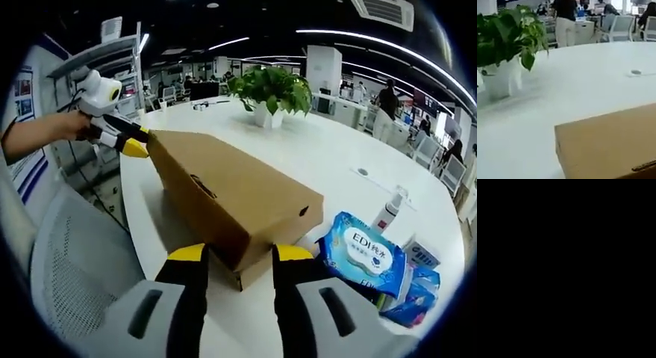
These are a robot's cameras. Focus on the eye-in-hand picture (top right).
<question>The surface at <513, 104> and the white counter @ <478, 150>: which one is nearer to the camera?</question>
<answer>white counter @ <478, 150></answer>
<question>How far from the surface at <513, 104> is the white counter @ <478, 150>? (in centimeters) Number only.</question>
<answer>19.4</answer>
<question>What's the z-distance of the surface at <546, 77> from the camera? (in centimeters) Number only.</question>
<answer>67.2</answer>
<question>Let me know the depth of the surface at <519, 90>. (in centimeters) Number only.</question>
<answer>59.8</answer>
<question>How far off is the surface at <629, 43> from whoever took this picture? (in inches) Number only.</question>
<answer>44.2</answer>
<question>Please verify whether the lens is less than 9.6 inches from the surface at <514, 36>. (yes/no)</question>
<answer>No.</answer>
